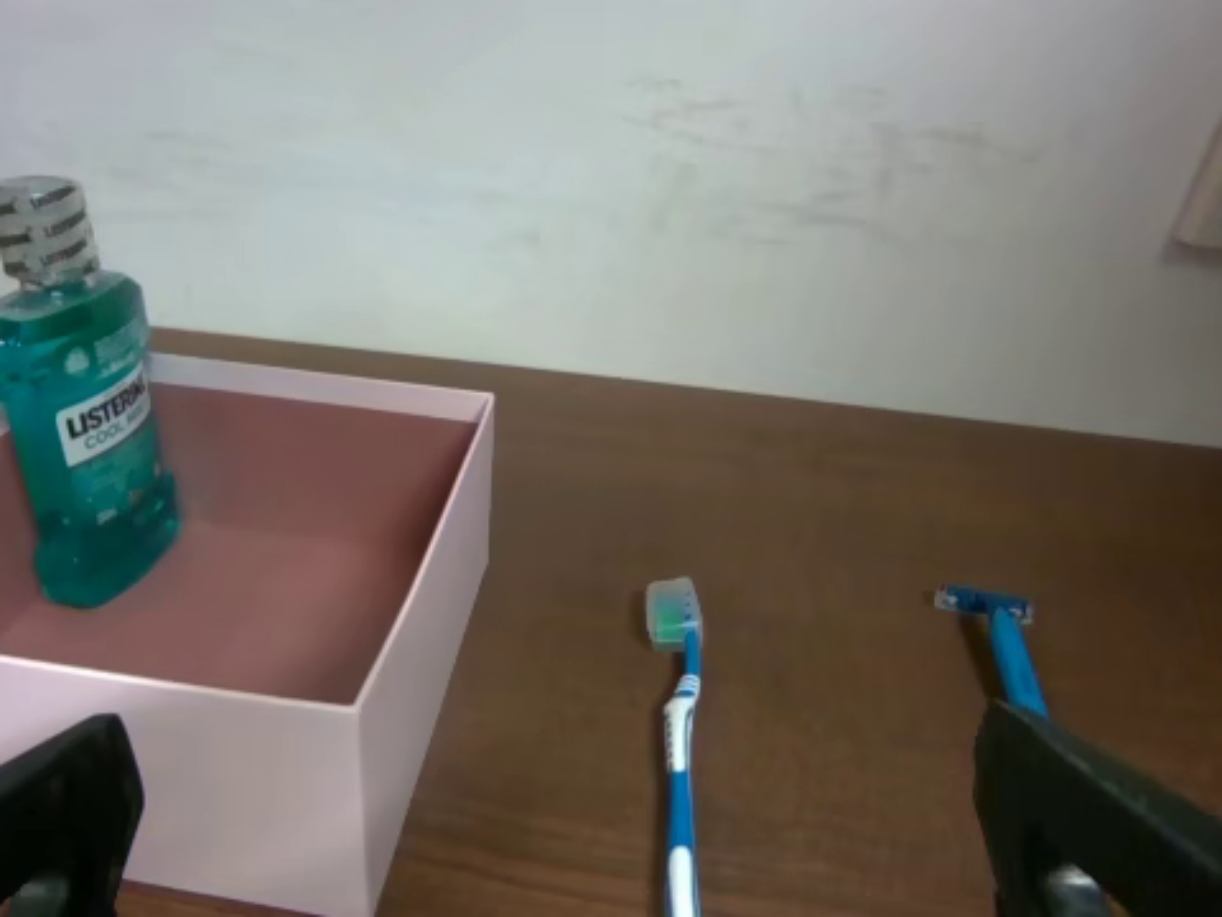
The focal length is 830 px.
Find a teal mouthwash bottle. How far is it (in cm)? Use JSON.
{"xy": [62, 334], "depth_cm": 30.6}
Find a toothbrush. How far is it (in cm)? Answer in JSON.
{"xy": [673, 597], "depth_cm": 37.4}
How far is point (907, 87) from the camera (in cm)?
51.3
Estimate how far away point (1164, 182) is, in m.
0.520
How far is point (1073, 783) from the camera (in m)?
0.074
